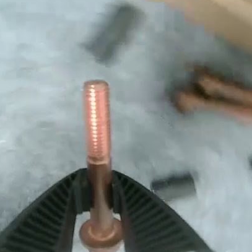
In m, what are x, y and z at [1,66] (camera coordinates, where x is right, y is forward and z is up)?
(-0.085, 0.188, 0.040)

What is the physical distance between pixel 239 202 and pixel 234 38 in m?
0.145

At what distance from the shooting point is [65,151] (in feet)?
0.703

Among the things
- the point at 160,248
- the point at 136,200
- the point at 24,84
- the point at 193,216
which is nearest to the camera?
the point at 160,248

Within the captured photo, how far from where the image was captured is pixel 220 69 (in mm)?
212

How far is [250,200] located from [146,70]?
0.152 meters

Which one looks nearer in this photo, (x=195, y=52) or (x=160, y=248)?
(x=160, y=248)

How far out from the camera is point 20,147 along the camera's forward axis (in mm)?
208

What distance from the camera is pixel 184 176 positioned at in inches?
9.26

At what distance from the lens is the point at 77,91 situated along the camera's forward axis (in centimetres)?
20.1

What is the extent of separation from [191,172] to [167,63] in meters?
0.093

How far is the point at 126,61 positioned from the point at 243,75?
90 millimetres

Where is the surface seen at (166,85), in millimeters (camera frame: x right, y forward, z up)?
(30, 209, 30)

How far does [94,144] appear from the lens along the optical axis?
0.105 m

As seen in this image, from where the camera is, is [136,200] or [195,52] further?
[195,52]

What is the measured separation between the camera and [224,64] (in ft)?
0.693

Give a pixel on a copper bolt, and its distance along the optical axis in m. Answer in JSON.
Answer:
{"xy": [96, 124], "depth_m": 0.101}

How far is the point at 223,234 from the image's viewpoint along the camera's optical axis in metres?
0.263
